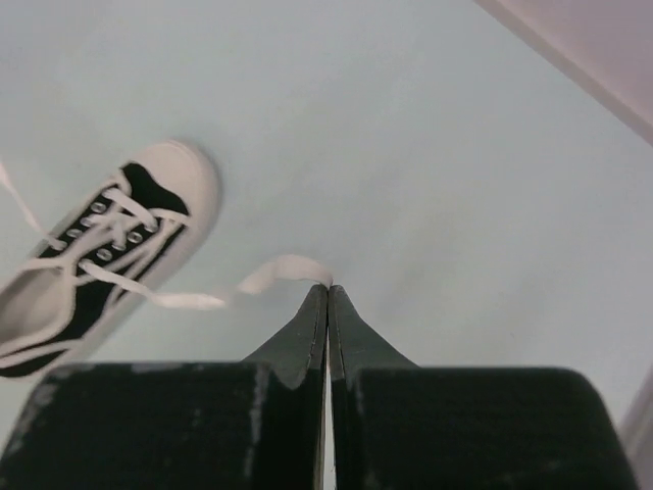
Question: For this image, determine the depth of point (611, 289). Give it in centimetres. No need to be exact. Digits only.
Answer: 43

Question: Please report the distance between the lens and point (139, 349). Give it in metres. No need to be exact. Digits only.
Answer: 0.37

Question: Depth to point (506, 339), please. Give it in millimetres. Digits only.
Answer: 408

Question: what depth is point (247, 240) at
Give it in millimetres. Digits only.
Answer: 393

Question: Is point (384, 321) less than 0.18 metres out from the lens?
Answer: no

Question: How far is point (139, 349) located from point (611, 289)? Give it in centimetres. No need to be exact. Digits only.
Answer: 49

